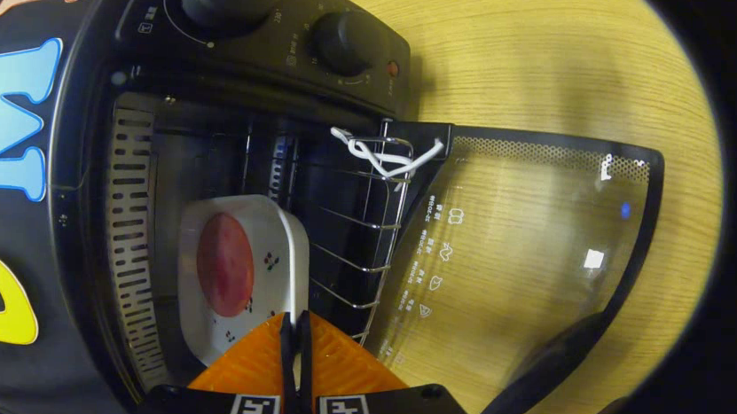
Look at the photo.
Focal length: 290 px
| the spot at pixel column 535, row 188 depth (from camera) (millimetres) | 147 |
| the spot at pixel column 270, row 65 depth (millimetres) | 99 |
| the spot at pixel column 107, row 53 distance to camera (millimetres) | 51 |
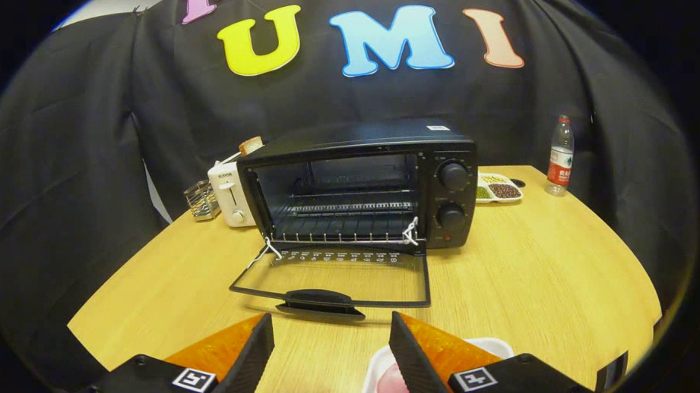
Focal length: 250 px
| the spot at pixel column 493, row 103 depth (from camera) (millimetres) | 648 |
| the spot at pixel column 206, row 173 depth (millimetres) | 872 |
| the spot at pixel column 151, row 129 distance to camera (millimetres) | 742 |
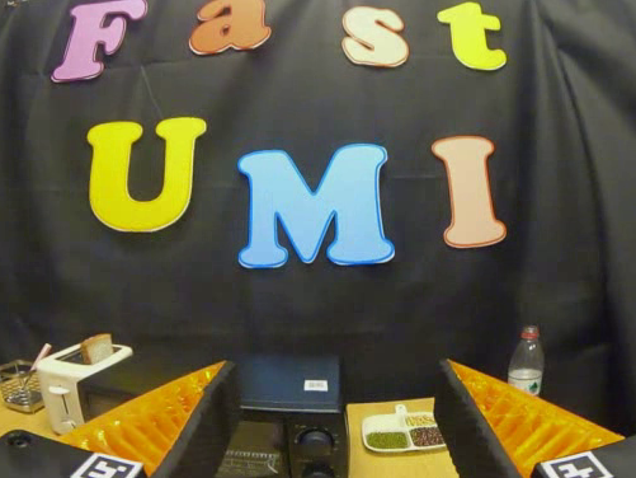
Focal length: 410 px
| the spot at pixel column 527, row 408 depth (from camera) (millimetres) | 103 |
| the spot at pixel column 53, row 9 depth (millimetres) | 890 |
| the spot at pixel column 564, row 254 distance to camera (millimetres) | 834 |
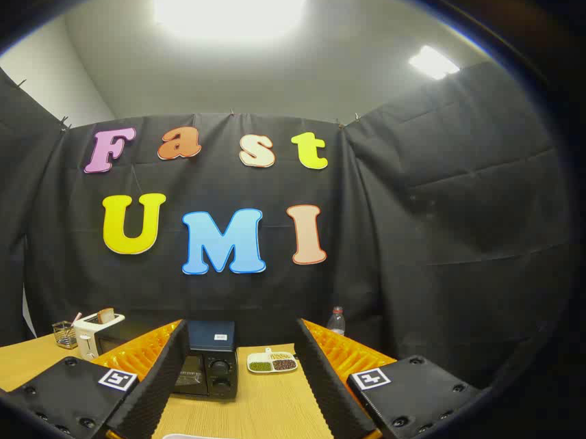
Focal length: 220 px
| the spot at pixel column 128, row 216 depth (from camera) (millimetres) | 764 |
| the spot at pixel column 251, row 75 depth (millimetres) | 1636 |
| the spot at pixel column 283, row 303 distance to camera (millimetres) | 870 |
